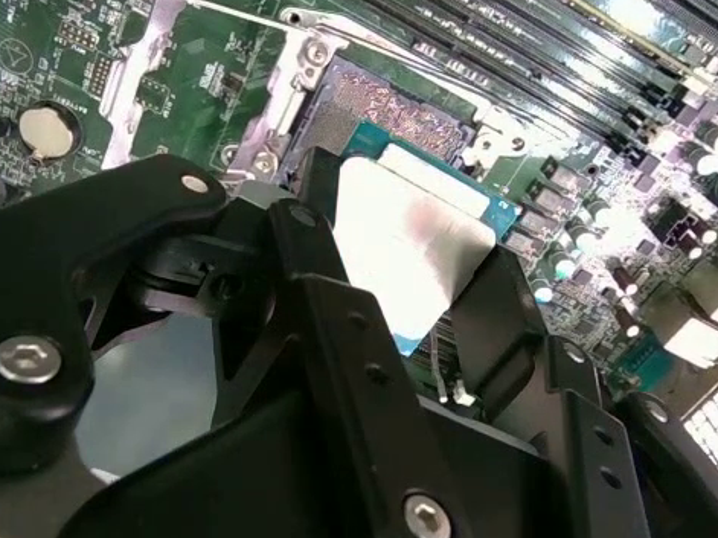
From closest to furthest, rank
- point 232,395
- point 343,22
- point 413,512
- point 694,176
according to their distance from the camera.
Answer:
point 413,512, point 232,395, point 343,22, point 694,176

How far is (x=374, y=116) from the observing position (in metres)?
0.223

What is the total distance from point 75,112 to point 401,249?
0.150m

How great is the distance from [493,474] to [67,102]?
8.35 inches

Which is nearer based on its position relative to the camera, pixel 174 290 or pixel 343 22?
pixel 174 290

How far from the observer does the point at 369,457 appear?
2.65 inches

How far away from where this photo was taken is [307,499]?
69 mm

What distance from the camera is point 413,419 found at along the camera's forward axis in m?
0.077

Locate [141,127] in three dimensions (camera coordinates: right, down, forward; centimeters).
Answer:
(-8.3, -5.4, 23.0)

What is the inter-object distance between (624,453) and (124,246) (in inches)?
3.25

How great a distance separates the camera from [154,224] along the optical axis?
0.094 metres

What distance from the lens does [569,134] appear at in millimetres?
227

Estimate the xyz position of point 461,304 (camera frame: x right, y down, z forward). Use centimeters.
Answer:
(2.7, 0.9, 16.0)

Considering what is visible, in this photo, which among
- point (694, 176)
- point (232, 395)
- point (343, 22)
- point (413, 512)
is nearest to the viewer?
point (413, 512)

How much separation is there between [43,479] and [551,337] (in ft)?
0.315

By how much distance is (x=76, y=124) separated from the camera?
0.753ft

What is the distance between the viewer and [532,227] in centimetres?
24.1

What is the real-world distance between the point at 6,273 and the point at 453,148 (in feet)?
0.592

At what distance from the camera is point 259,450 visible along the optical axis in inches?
2.81

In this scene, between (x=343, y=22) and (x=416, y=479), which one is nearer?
(x=416, y=479)

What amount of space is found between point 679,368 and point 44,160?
0.911 feet

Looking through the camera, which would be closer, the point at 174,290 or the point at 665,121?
the point at 174,290

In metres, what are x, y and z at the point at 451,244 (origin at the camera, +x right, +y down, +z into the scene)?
(0.024, -0.006, 0.154)
